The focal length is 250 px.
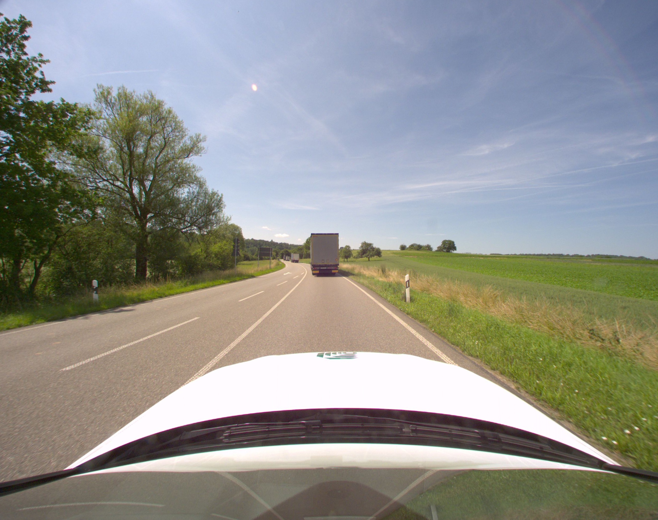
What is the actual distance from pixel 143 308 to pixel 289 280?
34.9 ft

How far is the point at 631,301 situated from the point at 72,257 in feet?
104

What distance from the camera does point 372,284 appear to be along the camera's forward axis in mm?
14043

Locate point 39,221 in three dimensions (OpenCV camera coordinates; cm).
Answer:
(-1284, -159, 1075)

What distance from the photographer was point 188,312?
761cm

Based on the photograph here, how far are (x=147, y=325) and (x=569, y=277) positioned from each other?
41.1 metres

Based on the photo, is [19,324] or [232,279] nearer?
[19,324]

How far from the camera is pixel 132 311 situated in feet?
25.9

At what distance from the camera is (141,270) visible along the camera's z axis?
22513 mm

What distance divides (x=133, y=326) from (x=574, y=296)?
2001 centimetres

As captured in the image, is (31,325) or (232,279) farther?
(232,279)

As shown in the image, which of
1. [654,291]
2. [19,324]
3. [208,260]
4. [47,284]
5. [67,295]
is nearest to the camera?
[19,324]

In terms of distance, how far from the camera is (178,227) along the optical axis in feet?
85.2

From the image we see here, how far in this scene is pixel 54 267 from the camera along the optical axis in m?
14.2

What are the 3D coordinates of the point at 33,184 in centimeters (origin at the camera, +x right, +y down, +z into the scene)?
(-1176, -287, 964)

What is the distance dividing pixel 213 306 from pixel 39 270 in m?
15.1

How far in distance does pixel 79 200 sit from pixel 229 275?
11969 millimetres

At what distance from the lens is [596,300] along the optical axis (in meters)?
12.2

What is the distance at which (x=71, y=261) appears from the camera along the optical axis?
47.3 feet

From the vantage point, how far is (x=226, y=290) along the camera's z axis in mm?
13325

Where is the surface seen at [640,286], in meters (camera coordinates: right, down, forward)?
(27.03, 2.39, 21.68)

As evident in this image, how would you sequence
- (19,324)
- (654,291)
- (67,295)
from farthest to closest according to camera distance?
(654,291)
(67,295)
(19,324)

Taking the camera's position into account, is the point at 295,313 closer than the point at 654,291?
Yes
